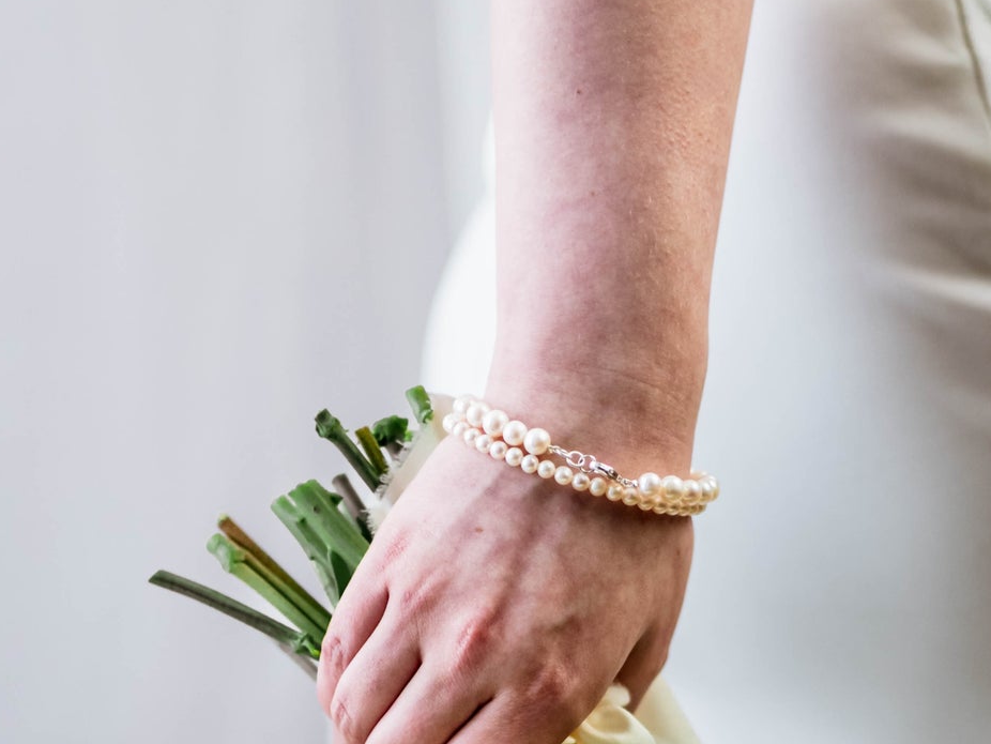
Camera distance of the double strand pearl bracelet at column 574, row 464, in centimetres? About 60.1 cm.
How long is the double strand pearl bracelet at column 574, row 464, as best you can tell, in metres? About 0.076 m.
